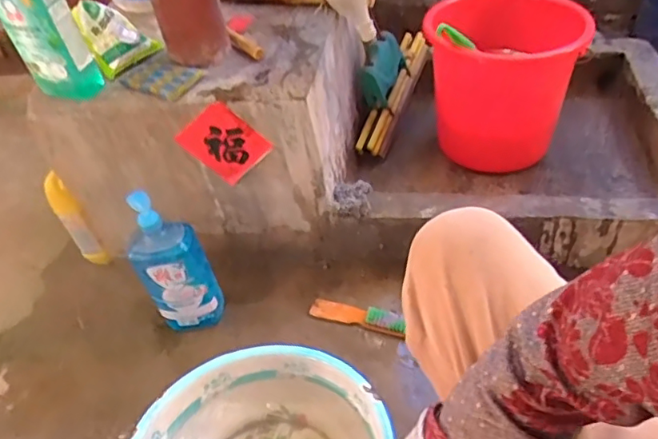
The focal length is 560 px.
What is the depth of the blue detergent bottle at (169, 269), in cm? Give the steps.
Edge pixels: (135, 191), (204, 328)
Real size ~ 26.8 cm
Size in pixels = sqrt((204 - 135)**2 + (328 - 191)**2) = 153 px
Depth = focal length * real size / size in pixels = 560 * 26.8 / 153 = 98.1 cm
